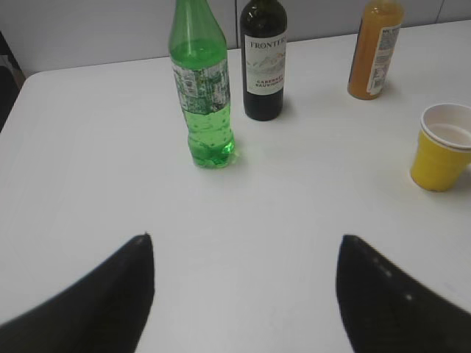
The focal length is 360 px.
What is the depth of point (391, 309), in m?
0.082
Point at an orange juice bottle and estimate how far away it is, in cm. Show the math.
Pixel: (383, 15)
Edges: (356, 44), (392, 53)
Apparent size = √((392 - 356)² + (53 - 44)²) = 37 px
True size ≈ 5.4 cm
Distance = focal length × true size / apparent size = 360 × 5.4 / 37 = 52.5 cm
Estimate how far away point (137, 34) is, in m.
0.679
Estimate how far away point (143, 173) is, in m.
0.493
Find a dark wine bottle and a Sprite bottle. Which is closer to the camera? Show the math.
Dark wine bottle: pixel (263, 21), depth ≈ 43.7 cm
Sprite bottle: pixel (196, 43), depth ≈ 36.4 cm
Comparison: 36.4 < 43.7
Answer: Sprite bottle
